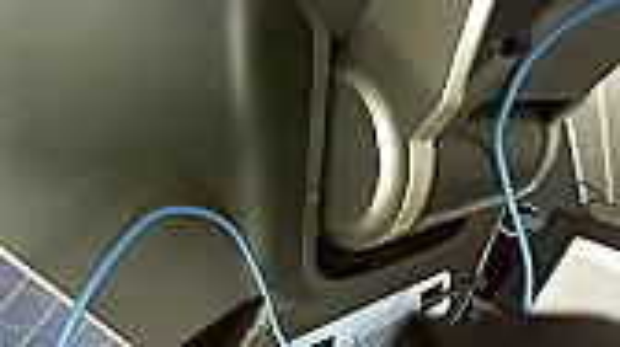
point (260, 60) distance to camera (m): 0.20
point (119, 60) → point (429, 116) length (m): 0.16
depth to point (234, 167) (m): 0.22
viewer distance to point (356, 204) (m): 0.19
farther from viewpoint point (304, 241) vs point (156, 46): point (304, 241)
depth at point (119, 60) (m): 0.17
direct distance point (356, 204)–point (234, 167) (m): 0.08
